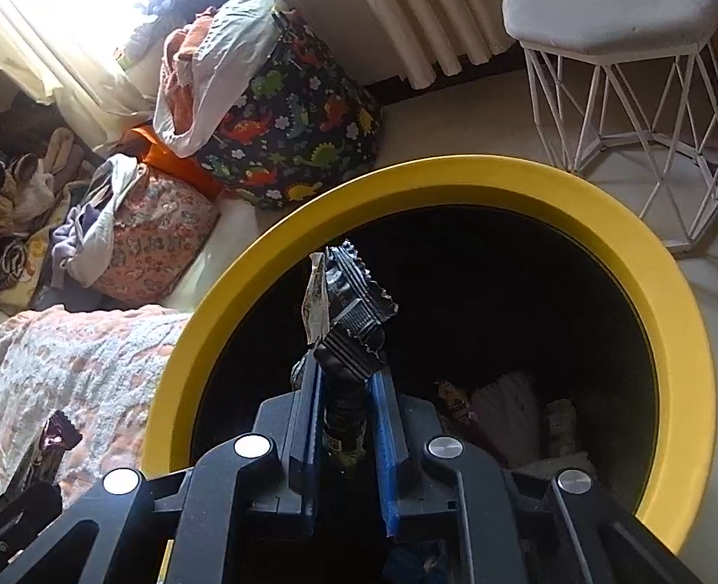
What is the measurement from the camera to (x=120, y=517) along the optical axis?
56 mm

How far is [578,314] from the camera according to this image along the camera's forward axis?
204mm

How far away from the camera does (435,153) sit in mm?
1087

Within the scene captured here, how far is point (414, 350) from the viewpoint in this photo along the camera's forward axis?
1.078 ft

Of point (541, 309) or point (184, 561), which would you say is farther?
point (541, 309)

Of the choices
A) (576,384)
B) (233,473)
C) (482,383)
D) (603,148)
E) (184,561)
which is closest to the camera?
(184,561)

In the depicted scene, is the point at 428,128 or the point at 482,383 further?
the point at 428,128

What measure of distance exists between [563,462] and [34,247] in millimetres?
1862

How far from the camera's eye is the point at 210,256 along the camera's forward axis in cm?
140.4

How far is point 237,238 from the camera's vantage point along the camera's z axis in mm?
1375

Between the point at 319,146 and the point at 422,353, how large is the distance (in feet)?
2.861

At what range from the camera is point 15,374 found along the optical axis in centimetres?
46.6

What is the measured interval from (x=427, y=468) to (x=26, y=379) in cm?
56.7

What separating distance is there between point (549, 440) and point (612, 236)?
8.35 inches

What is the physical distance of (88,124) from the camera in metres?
1.428

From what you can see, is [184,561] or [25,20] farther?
[25,20]

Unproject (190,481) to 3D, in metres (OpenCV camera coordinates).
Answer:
(-0.031, 0.036, 0.069)

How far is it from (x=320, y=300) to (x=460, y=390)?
0.263m

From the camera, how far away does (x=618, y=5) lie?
360mm

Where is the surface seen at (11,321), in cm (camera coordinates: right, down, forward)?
(-71.1, 7.6, 65.3)

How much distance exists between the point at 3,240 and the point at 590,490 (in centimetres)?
195.9

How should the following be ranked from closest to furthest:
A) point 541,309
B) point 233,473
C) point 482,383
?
1. point 233,473
2. point 541,309
3. point 482,383

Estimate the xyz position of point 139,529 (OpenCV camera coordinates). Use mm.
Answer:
(-38, 42, 58)
